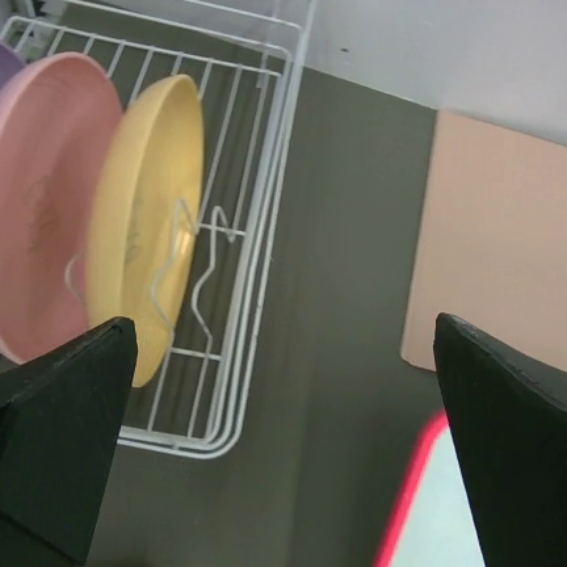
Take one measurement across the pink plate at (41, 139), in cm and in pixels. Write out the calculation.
True span ~ 16.5 cm
Edges: (6, 356), (54, 56)
Span in the image = sqrt((54 - 6)**2 + (356 - 56)**2) = 304 px
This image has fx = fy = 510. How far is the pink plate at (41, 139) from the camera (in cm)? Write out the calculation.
Depth = focal length * true span / span in the image = 510 * 16.5 / 304 = 27.7 cm
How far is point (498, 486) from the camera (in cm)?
10.4
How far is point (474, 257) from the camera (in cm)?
50.9
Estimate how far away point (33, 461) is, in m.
0.09
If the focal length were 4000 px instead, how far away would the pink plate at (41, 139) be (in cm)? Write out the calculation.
Depth = focal length * true span / span in the image = 4000 * 16.5 / 304 = 217.1 cm
